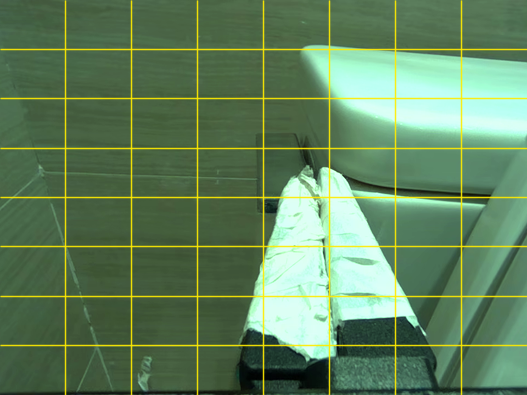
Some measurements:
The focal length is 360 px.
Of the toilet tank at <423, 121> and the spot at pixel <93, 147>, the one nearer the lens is the toilet tank at <423, 121>.
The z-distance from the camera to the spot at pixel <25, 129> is 38.8 cm.
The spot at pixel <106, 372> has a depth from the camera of 61.6 cm.
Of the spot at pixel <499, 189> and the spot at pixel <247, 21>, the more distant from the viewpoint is the spot at pixel <247, 21>.
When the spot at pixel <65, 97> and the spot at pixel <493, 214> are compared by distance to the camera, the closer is the spot at pixel <493, 214>.
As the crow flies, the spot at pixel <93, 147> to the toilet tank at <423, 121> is 37.5 cm.
